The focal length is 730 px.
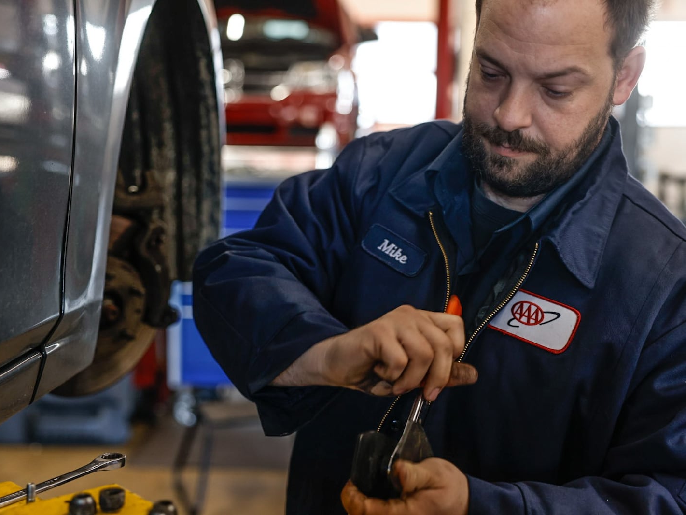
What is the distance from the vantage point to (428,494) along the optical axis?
2.39ft

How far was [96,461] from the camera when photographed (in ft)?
2.62

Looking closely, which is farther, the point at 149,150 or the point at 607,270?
the point at 149,150

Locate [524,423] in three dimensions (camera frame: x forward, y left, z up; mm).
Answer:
(926, -232, -212)

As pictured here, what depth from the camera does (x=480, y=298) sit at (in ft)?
3.27

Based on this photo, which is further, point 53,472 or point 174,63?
point 53,472

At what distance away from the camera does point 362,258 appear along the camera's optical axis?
1.03 m

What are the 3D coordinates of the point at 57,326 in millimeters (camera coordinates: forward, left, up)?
(851, 333, -80)

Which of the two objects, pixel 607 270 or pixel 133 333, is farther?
pixel 133 333

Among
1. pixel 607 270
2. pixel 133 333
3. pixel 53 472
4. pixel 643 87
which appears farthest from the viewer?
pixel 643 87

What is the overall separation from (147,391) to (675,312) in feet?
10.1

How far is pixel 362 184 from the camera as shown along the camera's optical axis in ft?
3.57

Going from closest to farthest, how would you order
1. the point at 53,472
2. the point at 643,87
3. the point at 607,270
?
the point at 607,270 < the point at 53,472 < the point at 643,87

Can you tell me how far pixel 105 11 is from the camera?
877mm

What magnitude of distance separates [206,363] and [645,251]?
2.77 metres

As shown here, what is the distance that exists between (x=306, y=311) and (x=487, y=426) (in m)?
0.28

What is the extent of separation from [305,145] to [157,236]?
2.58 m

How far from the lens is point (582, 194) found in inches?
38.0

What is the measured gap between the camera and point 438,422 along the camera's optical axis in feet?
3.17

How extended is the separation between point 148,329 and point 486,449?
69 centimetres

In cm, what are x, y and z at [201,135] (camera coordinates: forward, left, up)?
(149, 29, 25)

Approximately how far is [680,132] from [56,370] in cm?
999

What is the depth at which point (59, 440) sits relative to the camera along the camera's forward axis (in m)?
3.09
